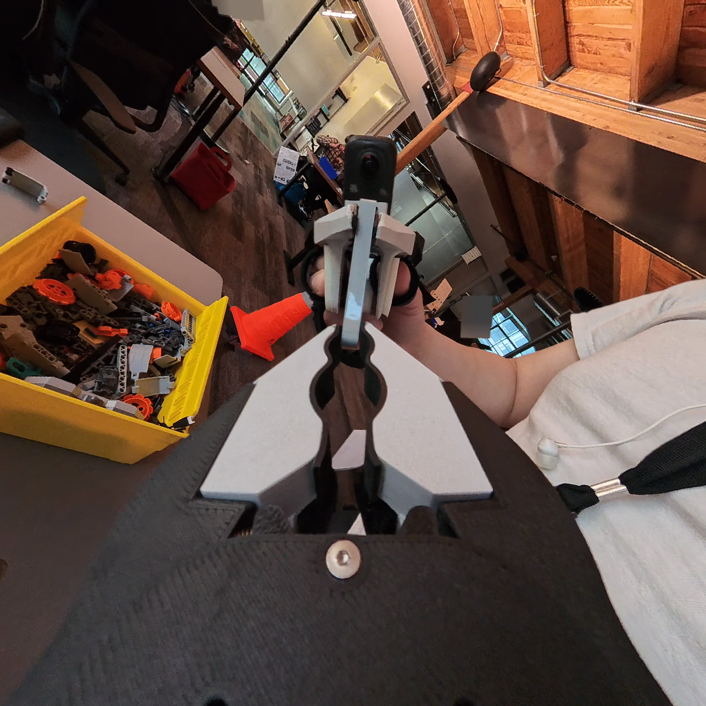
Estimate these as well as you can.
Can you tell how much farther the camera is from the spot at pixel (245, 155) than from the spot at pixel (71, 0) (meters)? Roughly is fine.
3.0
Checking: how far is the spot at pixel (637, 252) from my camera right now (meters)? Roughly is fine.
3.8
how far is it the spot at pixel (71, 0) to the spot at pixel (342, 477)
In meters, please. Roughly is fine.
2.3
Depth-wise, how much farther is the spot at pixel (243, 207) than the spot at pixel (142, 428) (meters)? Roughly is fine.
2.7
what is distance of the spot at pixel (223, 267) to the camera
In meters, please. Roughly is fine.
2.1
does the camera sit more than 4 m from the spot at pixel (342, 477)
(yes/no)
no
